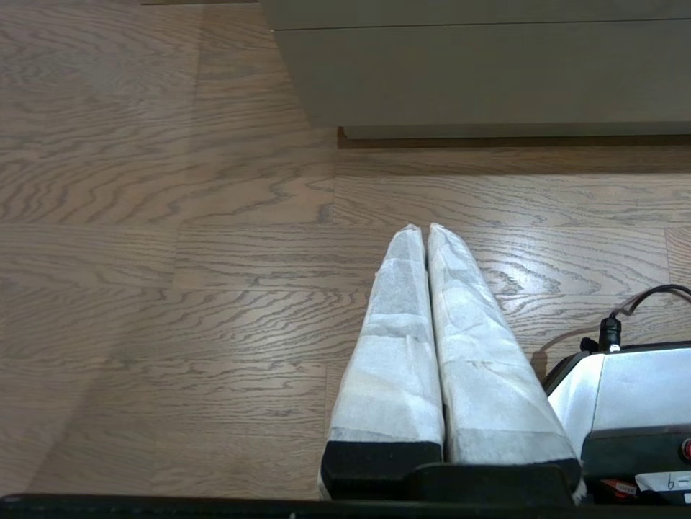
[request] Estimate how far from the lens the spot at (x=199, y=481) is.
[reply] 824 millimetres
[request] Give me the range from the camera to the spot at (x=299, y=115).
[reply] 967 millimetres
[request] i need the depth for the spot at (x=245, y=180)
[reply] 948 millimetres
[request] I need to know: is the spot at (x=168, y=120) nearer the camera than the spot at (x=596, y=457) is?
[reply] nope
[request] Quick sanity check: the spot at (x=213, y=98) more than 2000 millimetres out from the camera?
[reply] nope
